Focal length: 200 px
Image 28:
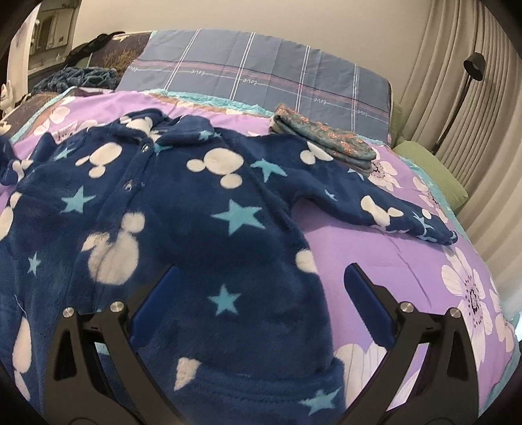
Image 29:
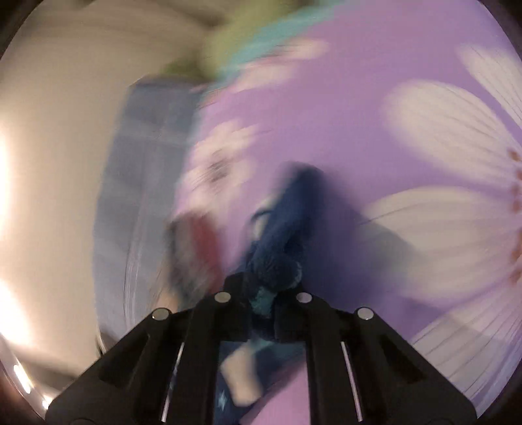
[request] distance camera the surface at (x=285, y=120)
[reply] Maybe 27.4 centimeters.
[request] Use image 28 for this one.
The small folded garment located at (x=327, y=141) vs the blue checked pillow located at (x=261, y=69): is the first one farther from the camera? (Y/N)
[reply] N
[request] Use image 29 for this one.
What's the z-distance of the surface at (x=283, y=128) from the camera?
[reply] The surface at (x=283, y=128) sits about 27.1 centimeters away.
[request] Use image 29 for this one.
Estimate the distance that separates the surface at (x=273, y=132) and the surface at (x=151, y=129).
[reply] Estimated: 78.4 centimeters.
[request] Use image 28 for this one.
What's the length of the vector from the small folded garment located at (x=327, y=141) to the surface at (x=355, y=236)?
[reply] They're about 18.3 centimeters apart.
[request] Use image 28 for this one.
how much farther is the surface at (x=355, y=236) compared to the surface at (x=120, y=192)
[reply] Looks like 4.5 centimeters.
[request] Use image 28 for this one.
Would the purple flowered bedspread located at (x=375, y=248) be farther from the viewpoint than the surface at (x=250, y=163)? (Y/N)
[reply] N
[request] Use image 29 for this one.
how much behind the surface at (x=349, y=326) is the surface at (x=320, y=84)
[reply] Something like 15.8 centimeters.
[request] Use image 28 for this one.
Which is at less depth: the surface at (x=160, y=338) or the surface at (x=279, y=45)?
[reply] The surface at (x=160, y=338) sits closer.
